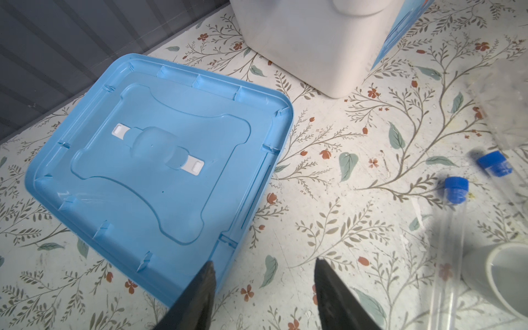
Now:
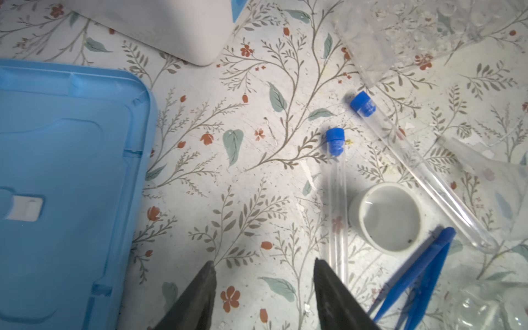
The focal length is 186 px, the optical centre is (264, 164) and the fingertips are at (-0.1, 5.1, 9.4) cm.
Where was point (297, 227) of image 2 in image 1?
[398, 257]
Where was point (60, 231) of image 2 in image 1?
[208, 187]
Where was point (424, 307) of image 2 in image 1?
out of view
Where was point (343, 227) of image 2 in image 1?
[451, 277]
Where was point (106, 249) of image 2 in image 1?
[235, 212]
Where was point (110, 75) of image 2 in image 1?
[265, 92]
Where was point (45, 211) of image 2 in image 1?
[203, 171]
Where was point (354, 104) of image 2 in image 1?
[483, 161]
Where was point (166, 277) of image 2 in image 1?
[271, 251]
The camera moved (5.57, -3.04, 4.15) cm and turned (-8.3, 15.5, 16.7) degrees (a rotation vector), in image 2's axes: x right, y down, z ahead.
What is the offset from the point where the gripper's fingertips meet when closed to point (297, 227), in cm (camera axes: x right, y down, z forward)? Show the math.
Same point in image 1: (398, 257)
Lens distortion: small
Corrected for the turn = (398, 257) rotated by (8.3, -15.5, -16.7) degrees = (342, 188)
Disparity in x = 342 − 297 = 45 px
Pixels from centre = 342 − 264 = 78 px
Depth = (focal length × move right − pixels from centre × move ahead) / disparity = (186 × 5.57 − 78 × 4.15) / 45 = (1036.02 − 323.7) / 45 = 712.32 / 45 = 15.8 cm
Right of the camera ≈ 2.8 cm
Down from the camera ≈ 5.0 cm
From the fingertips = (right, down, depth) − fingertips = (2.8, 5.0, 15.8) − (-0.1, 5.1, 9.4) = (2.9, -0.1, 6.4) cm
If I closed now, would that point be between the fingertips? no
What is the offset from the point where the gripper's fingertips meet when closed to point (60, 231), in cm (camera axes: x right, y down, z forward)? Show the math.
Same point in image 1: (208, 187)
Lens distortion: small
Corrected for the turn = (208, 187) rotated by (8.3, -15.5, -16.7) degrees = (155, 186)
Disparity in x = 155 − 60 = 95 px
Pixels from centre = 155 − 264 = -109 px
Depth = (focal length × move right − pixels from centre × move ahead) / disparity = (186 × 5.57 − (-109) × 4.15) / 95 = (1036.02 − (-452.35)) / 95 = 1488.37 / 95 = 15.7 cm
Right of the camera ≈ -17.3 cm
Down from the camera ≈ 5.3 cm
From the fingertips = (right, down, depth) − fingertips = (-17.3, 5.3, 15.7) − (-0.1, 5.1, 9.4) = (-17.2, 0.2, 6.3) cm
If I closed now, would that point be between the fingertips? no
